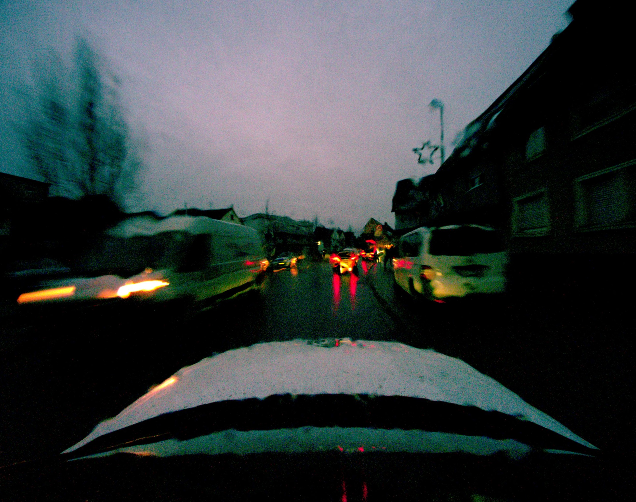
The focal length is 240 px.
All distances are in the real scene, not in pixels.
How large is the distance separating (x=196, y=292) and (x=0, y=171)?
6.25 meters

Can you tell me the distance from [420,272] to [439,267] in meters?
0.39

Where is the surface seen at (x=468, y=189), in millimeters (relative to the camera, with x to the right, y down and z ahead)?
(9027, -3652, 14699)

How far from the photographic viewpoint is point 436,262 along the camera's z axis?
4968 mm

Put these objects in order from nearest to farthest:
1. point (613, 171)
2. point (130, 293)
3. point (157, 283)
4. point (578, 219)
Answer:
point (130, 293) → point (157, 283) → point (613, 171) → point (578, 219)

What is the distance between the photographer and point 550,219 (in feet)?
28.8

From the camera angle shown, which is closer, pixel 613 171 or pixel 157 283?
pixel 157 283

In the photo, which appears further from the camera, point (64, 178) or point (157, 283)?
point (64, 178)

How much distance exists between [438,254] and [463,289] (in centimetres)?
84

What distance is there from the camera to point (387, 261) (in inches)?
777

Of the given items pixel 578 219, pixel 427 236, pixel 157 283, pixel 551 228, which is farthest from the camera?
pixel 551 228

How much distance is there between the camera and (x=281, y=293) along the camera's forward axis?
8.47 m

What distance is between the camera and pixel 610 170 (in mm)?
6767

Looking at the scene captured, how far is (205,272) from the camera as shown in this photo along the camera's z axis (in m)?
5.09

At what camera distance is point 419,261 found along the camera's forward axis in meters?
5.17

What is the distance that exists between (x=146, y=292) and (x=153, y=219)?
238 centimetres

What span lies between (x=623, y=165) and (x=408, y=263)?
6.48 m

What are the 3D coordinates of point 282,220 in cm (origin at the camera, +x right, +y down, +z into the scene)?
(-1002, -723, 5930)

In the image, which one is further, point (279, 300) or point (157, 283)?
point (279, 300)

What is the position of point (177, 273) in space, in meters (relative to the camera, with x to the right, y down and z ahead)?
(-2.69, 0.45, 4.42)

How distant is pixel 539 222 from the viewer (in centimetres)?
951

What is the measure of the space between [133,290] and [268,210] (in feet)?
58.3

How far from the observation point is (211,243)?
5.92 m
